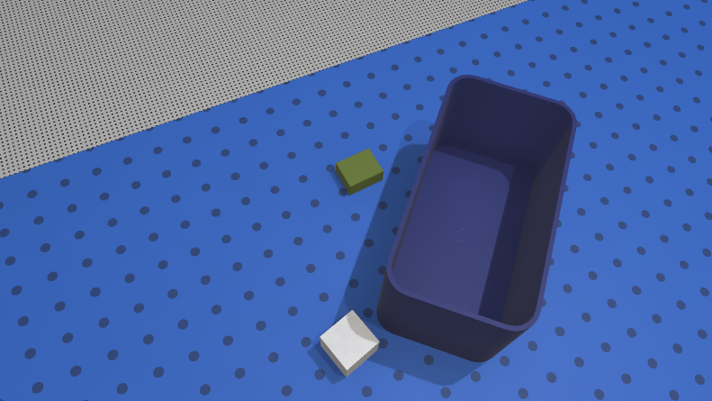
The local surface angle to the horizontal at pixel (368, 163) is 0 degrees.
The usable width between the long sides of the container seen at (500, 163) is 94 mm.
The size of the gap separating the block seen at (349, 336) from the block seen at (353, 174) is 109 mm.
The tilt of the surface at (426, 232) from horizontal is 0 degrees.
